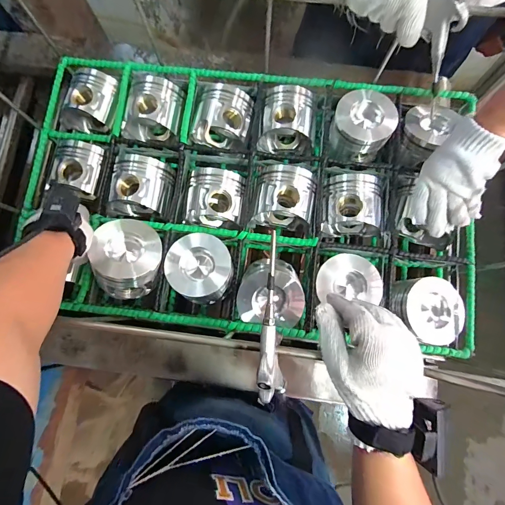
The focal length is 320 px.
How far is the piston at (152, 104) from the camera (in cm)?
62.8
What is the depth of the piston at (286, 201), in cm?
59.4
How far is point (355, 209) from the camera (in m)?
0.547
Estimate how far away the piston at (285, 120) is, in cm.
62.7
